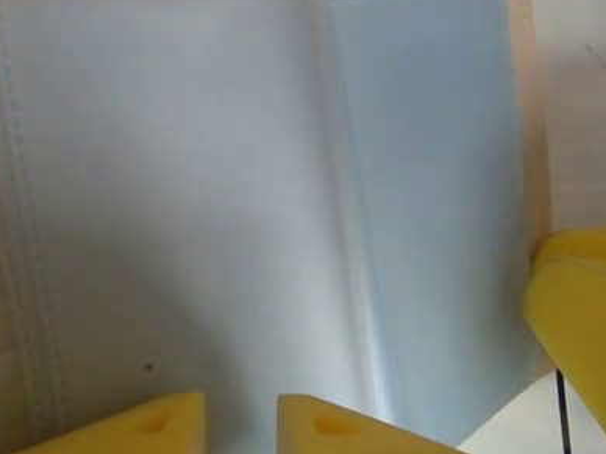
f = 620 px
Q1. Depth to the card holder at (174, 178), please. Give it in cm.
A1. Around 8.8 cm.

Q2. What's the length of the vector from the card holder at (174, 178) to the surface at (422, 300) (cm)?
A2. Around 6.4 cm.

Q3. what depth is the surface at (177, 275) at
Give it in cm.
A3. Around 9.0 cm.

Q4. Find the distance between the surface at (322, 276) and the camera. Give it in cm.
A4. Around 11.0 cm.

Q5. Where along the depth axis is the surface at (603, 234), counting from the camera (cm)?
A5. Around 15.8 cm.

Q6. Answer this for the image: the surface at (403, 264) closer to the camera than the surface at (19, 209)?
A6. No.

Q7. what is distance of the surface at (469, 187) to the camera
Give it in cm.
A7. Around 14.4 cm.

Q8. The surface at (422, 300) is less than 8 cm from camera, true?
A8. No.

